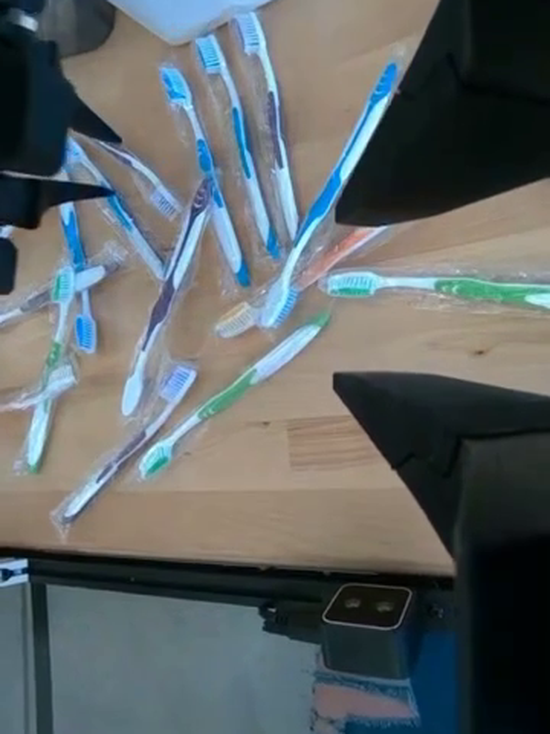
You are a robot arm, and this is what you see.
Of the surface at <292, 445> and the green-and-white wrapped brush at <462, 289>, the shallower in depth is the green-and-white wrapped brush at <462, 289>.
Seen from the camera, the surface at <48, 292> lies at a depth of 43 cm.
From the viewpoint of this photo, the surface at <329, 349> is 33 cm away.
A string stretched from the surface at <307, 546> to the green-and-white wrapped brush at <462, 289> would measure 19 cm.
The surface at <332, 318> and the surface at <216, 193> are 13 cm apart.
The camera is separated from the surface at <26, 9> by 24 cm.
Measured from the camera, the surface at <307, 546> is 33 cm away.
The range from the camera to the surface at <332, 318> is 32 cm.
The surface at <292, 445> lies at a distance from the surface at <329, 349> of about 7 cm.
